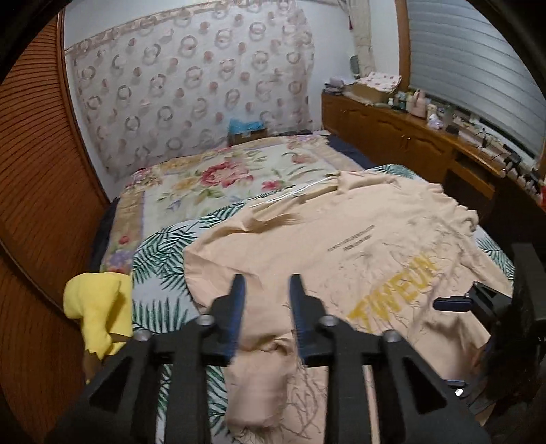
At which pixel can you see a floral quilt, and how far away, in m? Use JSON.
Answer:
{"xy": [218, 178], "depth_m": 1.027}

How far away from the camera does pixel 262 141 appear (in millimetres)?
1386

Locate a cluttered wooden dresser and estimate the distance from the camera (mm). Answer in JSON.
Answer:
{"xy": [410, 133], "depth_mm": 1160}

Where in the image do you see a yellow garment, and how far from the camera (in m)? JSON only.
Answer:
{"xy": [99, 307], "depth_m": 0.290}

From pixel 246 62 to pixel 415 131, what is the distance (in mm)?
1544

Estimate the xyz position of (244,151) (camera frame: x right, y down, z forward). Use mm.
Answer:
(-152, -500, 1278)

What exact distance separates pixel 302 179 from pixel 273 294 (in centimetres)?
80.3

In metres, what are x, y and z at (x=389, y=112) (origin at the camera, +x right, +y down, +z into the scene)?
(0.963, -0.934, 1.281)

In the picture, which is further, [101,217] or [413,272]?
[101,217]

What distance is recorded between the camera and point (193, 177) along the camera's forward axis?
1.06 m

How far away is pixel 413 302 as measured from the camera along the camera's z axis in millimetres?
221

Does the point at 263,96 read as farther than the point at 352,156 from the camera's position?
Yes

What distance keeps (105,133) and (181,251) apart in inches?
76.35

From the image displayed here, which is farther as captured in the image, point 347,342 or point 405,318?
point 405,318

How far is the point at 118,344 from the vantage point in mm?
279

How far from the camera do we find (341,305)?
235mm

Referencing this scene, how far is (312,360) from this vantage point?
0.06m

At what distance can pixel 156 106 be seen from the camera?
1.44 meters

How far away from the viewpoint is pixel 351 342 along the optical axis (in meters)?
0.06

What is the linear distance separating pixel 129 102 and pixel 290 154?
1514 millimetres
